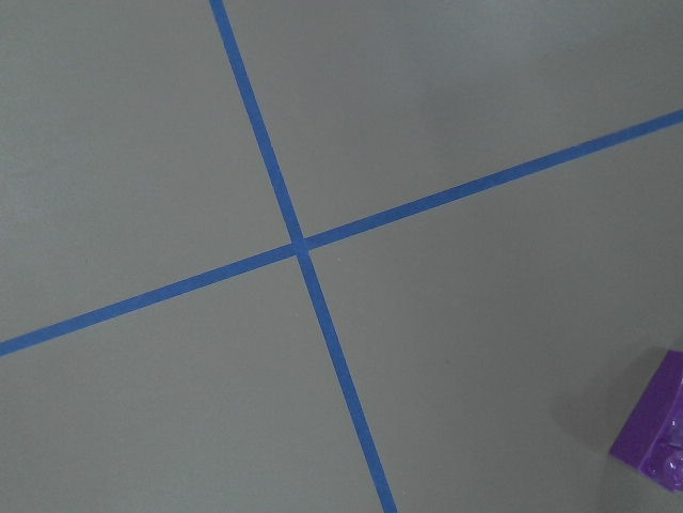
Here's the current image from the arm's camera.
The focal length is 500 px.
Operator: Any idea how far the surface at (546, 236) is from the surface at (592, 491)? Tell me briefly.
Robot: That's roughly 7.8 in.
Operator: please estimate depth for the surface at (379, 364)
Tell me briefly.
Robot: Roughly 15.0 in from the viewpoint.
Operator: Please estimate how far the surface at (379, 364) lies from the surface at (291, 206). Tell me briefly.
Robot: 5.5 in or so.
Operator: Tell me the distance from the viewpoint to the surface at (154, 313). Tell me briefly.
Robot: Estimated at 15.0 in.
